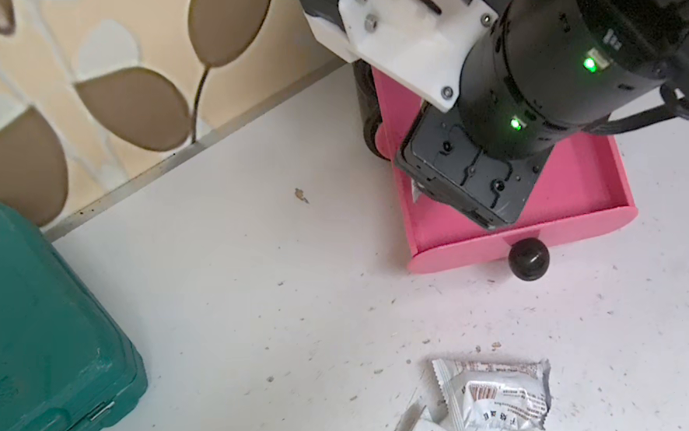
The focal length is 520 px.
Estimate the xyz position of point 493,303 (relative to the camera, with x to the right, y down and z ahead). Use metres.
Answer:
(0.121, 0.065, 0.400)

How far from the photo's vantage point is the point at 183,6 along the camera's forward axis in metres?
0.514

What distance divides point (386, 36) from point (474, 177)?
7.5 centimetres

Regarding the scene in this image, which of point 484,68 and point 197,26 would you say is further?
point 197,26

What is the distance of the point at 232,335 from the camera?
0.419 m

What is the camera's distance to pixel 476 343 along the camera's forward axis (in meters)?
0.381

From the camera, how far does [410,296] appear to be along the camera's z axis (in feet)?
1.365

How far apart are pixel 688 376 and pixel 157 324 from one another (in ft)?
1.349

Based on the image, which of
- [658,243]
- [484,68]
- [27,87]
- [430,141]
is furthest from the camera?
[27,87]

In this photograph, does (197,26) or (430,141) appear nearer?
(430,141)

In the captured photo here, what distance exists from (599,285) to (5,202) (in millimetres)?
497

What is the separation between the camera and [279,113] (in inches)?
22.36

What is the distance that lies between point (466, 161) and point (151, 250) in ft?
1.030

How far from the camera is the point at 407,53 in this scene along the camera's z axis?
0.263 meters

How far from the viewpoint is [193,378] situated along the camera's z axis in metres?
0.402

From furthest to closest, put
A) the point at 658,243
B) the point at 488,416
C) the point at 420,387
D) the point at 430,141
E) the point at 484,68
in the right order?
the point at 658,243 > the point at 420,387 > the point at 488,416 > the point at 430,141 > the point at 484,68

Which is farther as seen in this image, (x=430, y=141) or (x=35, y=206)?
(x=35, y=206)

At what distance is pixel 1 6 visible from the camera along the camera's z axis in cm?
44.0

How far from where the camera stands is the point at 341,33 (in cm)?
28.0

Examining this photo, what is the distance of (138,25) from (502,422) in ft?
1.369

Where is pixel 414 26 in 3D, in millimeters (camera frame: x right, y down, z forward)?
(36, -82, 263)

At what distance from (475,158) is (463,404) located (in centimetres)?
16.1

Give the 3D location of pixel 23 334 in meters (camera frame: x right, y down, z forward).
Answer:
(-0.204, 0.076, 0.380)
